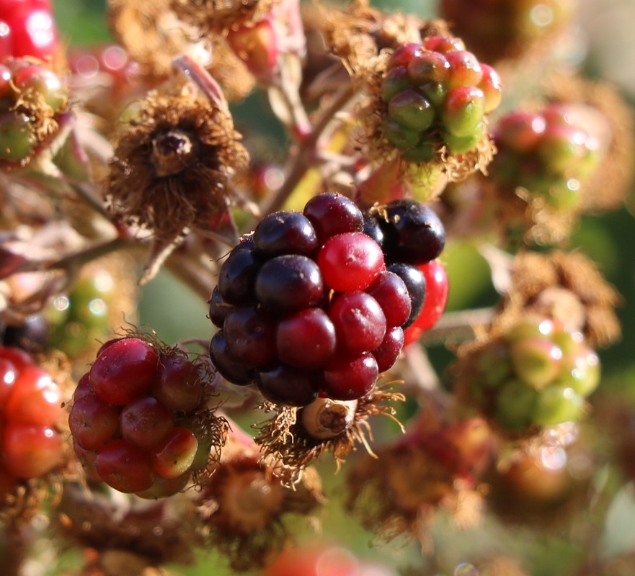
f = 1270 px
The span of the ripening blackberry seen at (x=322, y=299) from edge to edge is 1.8 cm.
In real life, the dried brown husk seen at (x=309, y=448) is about 1.1 cm long.
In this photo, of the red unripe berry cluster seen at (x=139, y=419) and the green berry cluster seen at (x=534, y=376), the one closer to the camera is the red unripe berry cluster.
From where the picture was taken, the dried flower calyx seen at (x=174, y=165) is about 10.3 cm away.
